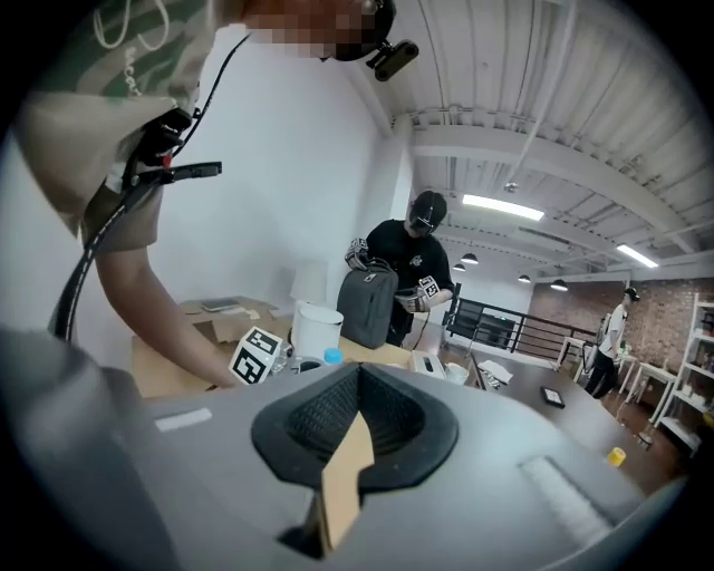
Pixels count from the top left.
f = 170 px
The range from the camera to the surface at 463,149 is 135 centimeters.
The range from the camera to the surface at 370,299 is 76 centimeters.
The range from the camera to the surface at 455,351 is 284 centimeters.
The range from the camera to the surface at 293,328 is 56 centimeters.
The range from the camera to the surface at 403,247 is 89 centimeters.
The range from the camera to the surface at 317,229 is 105 centimeters.
